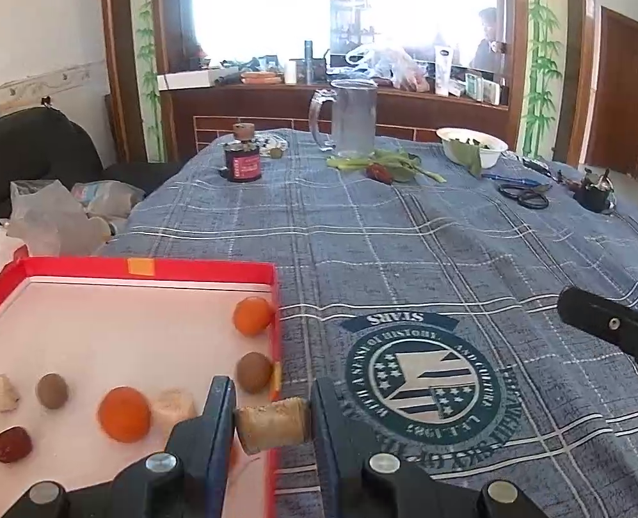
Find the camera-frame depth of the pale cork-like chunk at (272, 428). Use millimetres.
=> 107 millimetres
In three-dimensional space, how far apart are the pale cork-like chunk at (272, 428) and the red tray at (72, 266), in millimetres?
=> 316 millimetres
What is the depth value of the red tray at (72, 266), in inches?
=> 12.9 inches
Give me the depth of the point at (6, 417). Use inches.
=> 7.2 inches
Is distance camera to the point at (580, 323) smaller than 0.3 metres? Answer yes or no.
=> yes
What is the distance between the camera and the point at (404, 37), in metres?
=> 1.185 metres
